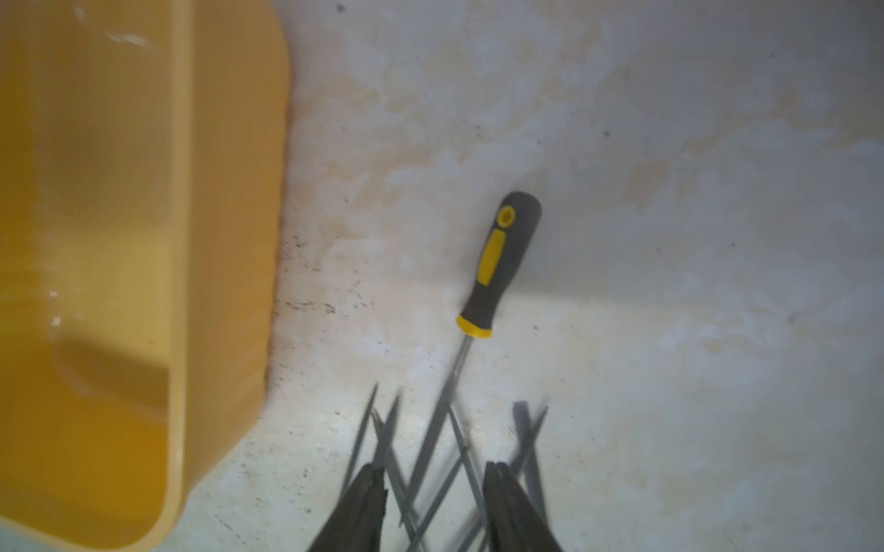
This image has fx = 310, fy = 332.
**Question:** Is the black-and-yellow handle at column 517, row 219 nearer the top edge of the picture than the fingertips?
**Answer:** yes

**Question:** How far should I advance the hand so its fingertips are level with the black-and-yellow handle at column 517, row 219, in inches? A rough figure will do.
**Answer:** 3

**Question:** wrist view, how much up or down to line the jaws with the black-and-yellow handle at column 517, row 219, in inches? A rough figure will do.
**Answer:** 2 up

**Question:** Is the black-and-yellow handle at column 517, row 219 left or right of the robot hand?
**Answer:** right

